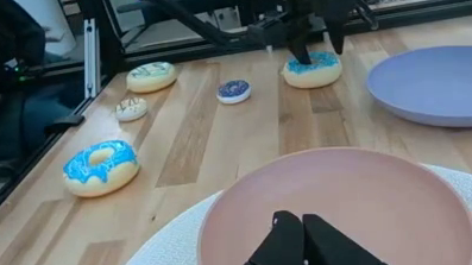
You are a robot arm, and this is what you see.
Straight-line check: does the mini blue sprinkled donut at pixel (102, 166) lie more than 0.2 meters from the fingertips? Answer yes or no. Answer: yes
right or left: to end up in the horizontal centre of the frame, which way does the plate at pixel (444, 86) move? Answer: left
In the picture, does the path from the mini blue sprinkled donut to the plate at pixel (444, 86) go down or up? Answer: up
